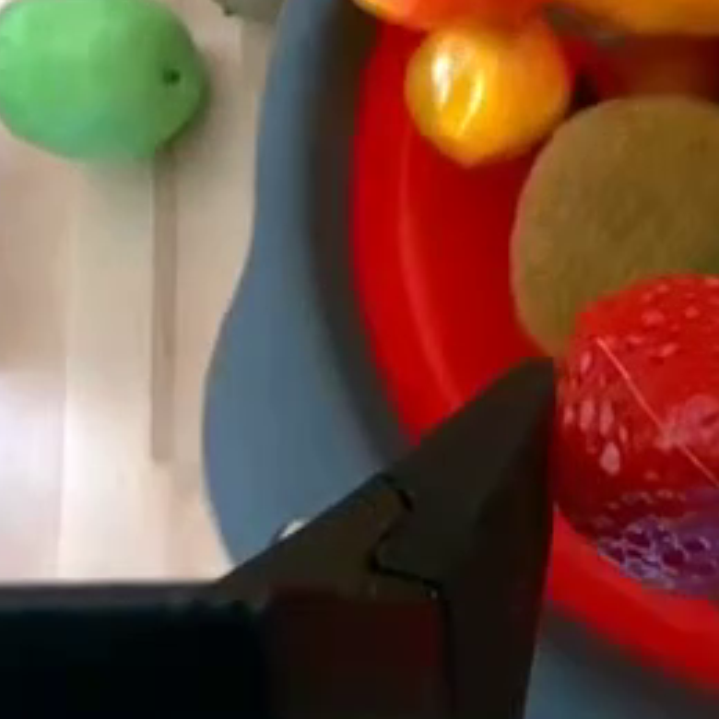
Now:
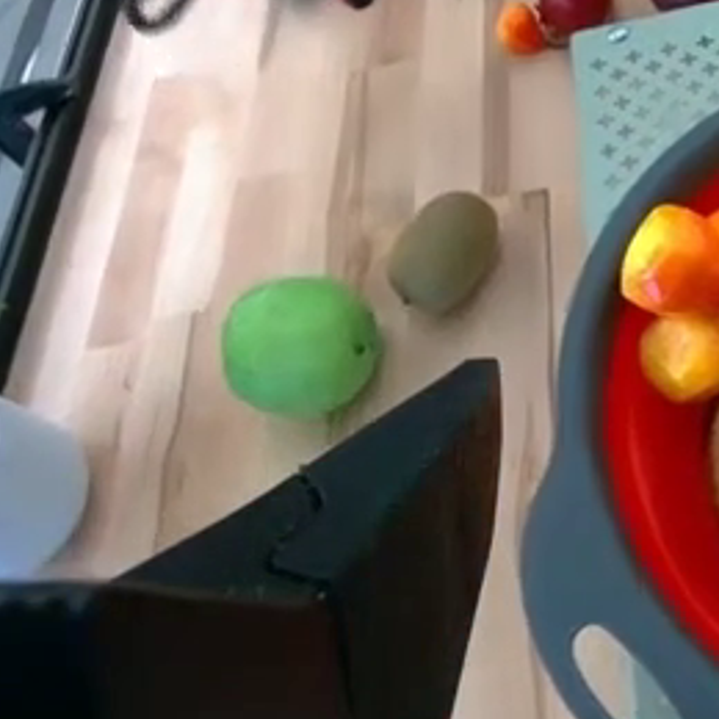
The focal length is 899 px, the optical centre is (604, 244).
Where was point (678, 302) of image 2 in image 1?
[438, 7]
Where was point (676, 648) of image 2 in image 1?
hidden
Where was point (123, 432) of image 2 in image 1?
out of view
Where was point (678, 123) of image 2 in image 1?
out of view
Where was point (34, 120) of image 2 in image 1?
out of view
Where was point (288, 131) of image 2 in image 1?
out of view
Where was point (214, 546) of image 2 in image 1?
on the gripper
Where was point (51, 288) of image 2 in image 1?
out of view
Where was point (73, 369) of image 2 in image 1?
out of view
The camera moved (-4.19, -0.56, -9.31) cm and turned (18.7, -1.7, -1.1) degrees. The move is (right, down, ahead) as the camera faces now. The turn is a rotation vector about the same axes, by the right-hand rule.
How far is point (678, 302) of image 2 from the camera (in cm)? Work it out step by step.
In image 1: (438, 7)
Lens distortion: small
Corrected for the turn = (438, 7) rotated by (-18.7, 1.7, 1.1) degrees = (472, 303)
Disparity in x = 472 − 678 = -206 px
Pixels from centre = 472 − 604 = -132 px
Depth = (focal length × move right − pixels from centre × move ahead) / disparity = (899 × (-4.19) − (-132) × (-9.31)) / (-206) = (-3766.81 − 1228.92) / (-206) = -4995.73 / (-206) = 24.3 cm
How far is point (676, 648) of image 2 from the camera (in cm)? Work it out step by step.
In image 1: hidden, so can't triangulate
Depth ≈ 20.6 cm
